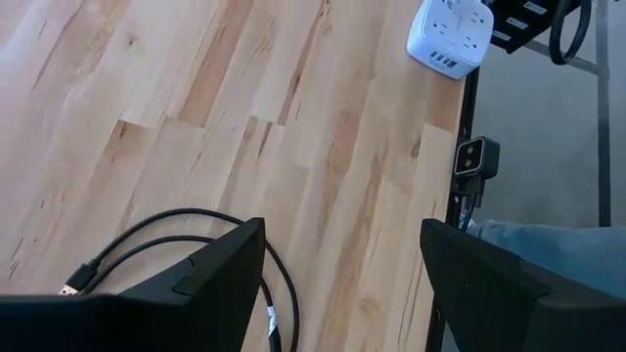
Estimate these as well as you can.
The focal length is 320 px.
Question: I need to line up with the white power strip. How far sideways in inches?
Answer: 6.5 inches right.

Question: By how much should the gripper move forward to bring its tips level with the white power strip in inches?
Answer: It's 14.2 inches.

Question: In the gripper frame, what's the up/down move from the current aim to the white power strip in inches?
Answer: Estimate: 3.4 inches up.

